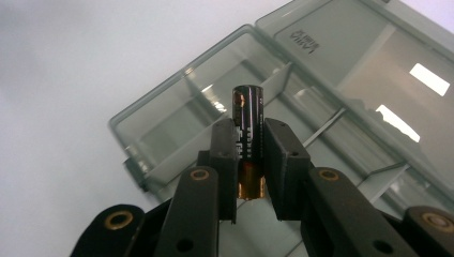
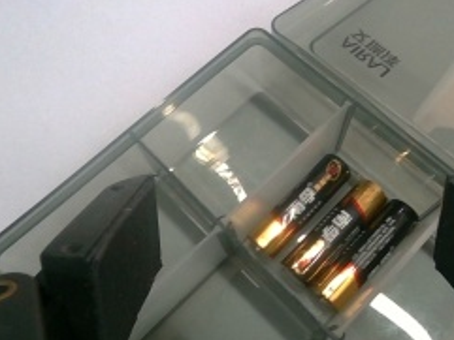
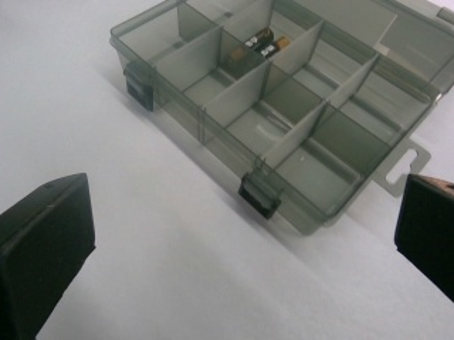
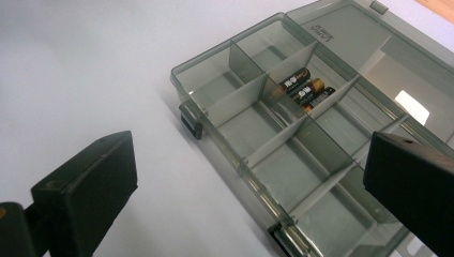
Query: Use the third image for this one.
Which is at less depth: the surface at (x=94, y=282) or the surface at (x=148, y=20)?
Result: For the surface at (x=94, y=282) versus the surface at (x=148, y=20), closer to the camera is the surface at (x=94, y=282).
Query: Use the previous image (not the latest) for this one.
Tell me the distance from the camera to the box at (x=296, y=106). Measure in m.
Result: The distance between the lens and the box at (x=296, y=106) is 0.220 m.
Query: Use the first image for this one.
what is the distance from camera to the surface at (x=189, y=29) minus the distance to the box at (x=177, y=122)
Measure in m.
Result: The surface at (x=189, y=29) is farther from the camera than the box at (x=177, y=122) by 0.035 m.
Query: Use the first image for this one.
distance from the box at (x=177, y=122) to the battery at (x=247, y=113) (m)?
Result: The battery at (x=247, y=113) lies at a distance from the box at (x=177, y=122) of about 0.114 m.
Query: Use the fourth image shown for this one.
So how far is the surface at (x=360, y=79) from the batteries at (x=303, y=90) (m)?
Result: A straight line from the surface at (x=360, y=79) to the batteries at (x=303, y=90) would be 0.047 m long.
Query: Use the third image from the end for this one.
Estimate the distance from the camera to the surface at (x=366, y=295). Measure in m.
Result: Looking through the camera, the surface at (x=366, y=295) is about 0.145 m away.
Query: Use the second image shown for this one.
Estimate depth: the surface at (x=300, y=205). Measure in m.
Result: Looking through the camera, the surface at (x=300, y=205) is about 0.158 m away.
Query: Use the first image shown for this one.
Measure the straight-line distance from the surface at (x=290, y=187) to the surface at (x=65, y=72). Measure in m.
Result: As the crow flies, the surface at (x=290, y=187) to the surface at (x=65, y=72) is 0.246 m.
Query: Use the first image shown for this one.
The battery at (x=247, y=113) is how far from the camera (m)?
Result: Relative to the camera, the battery at (x=247, y=113) sits at a depth of 0.098 m.
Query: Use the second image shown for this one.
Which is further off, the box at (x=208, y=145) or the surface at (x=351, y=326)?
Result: Seen from the camera, of the box at (x=208, y=145) and the surface at (x=351, y=326) the further one is the box at (x=208, y=145).
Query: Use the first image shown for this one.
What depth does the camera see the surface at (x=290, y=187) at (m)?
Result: The distance between the lens and the surface at (x=290, y=187) is 0.074 m.
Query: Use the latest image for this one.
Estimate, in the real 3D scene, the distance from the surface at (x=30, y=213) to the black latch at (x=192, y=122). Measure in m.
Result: From the surface at (x=30, y=213) to the black latch at (x=192, y=122) it is 0.139 m.
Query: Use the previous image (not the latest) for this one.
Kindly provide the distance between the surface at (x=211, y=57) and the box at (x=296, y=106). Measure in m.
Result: Straight-line distance, the surface at (x=211, y=57) to the box at (x=296, y=106): 0.079 m.
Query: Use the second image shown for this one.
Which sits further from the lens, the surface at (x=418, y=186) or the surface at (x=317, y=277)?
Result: Of the pair the surface at (x=317, y=277) and the surface at (x=418, y=186), the one farther out is the surface at (x=418, y=186).
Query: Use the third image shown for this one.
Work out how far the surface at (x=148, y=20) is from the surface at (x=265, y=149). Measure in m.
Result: The Euclidean distance from the surface at (x=148, y=20) to the surface at (x=265, y=149) measures 0.133 m.
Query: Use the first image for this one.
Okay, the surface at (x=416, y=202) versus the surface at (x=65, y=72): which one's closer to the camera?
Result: Between the surface at (x=416, y=202) and the surface at (x=65, y=72), the one that comes first in depth is the surface at (x=416, y=202).
